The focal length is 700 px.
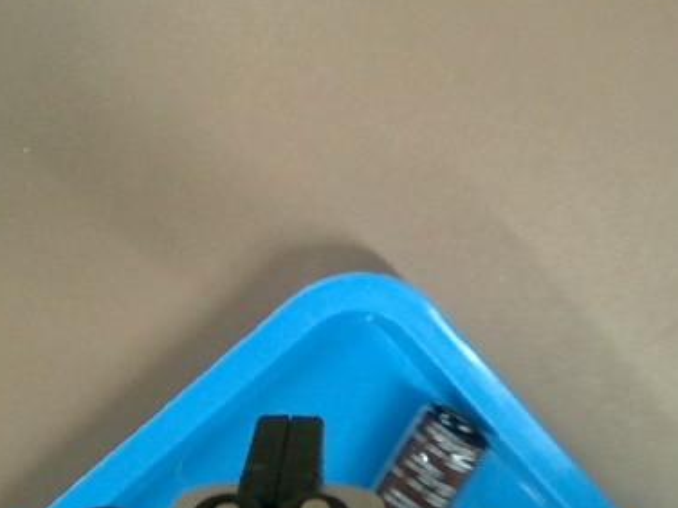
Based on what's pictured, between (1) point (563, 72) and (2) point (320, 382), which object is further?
(2) point (320, 382)

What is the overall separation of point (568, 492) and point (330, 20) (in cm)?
19.8

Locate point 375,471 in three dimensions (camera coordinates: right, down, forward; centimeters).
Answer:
(1.5, 8.9, 29.3)

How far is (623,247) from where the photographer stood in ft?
0.92

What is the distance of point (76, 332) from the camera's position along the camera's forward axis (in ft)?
0.93

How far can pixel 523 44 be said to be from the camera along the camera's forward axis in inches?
10.36

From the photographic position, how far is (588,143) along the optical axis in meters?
0.27

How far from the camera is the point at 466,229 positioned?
10.90 inches

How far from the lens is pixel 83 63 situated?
26.4 cm

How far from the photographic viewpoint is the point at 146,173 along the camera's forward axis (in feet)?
0.89

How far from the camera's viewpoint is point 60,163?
271 millimetres

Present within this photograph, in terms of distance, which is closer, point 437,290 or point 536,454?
point 536,454

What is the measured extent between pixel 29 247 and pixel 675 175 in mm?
257

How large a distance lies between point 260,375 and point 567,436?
133 mm

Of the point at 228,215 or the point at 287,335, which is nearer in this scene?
the point at 287,335

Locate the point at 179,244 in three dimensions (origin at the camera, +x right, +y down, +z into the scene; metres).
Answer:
(-0.063, -0.004, 0.278)

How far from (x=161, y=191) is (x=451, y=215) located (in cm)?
11.5

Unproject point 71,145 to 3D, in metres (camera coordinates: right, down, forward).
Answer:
(-0.105, -0.043, 0.270)

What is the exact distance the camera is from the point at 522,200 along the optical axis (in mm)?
275

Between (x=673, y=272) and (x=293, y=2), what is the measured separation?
0.604ft

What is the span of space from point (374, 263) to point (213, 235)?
65 mm
